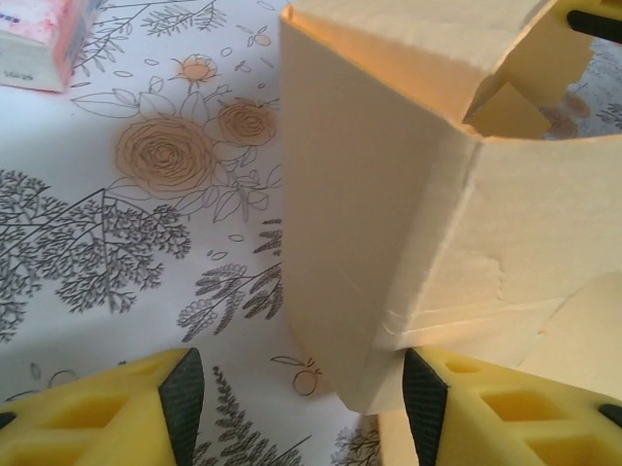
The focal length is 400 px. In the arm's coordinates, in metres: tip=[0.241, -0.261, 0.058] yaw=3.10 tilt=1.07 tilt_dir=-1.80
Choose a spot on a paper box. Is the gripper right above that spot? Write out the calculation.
Paper box: pixel (445, 226)
Where the gripper would land: (261, 399)
Gap right in the picture ≈ 0.008 m
Gap up in the picture ≈ 0.010 m
Picture right, in the arm's axes = (cos(yaw), sin(yaw)) = (cos(3.10), sin(3.10)) = (-0.999, 0.042)
Picture up, in the arm's axes = (-sin(yaw), cos(yaw)) = (-0.042, -0.999)
Move = gap right · picture right + gap up · picture up = 0.008 · (-0.999, 0.042) + 0.010 · (-0.042, -0.999) = (-0.008, -0.010) m
Goal = tip + move = (0.241, -0.261) + (-0.008, -0.010) = (0.233, -0.271) m
Length of the move = √((-0.008)² + (-0.010)²) = 0.013 m
Lined up (within 0.02 m)? 0.013 < 0.02, so yes
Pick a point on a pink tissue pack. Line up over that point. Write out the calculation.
Pink tissue pack: pixel (27, 33)
Where the gripper would land: (261, 399)
Gap right in the picture ≈ -0.097 m
Gap up in the picture ≈ 0.108 m
Picture right, in the arm's axes = (cos(yaw), sin(yaw)) = (cos(3.10), sin(3.10)) = (-0.999, 0.042)
Picture up, in the arm's axes = (-sin(yaw), cos(yaw)) = (-0.042, -0.999)
Move = gap right · picture right + gap up · picture up = -0.097 · (-0.999, 0.042) + 0.108 · (-0.042, -0.999) = (0.092, -0.112) m
Goal = tip + move = (0.241, -0.261) + (0.092, -0.112) = (0.333, -0.373) m
Length of the move = √(0.092² + (-0.112)²) = 0.145 m
Lined up before moving (within 0.02 m)? 0.145 ≥ 0.02, so no
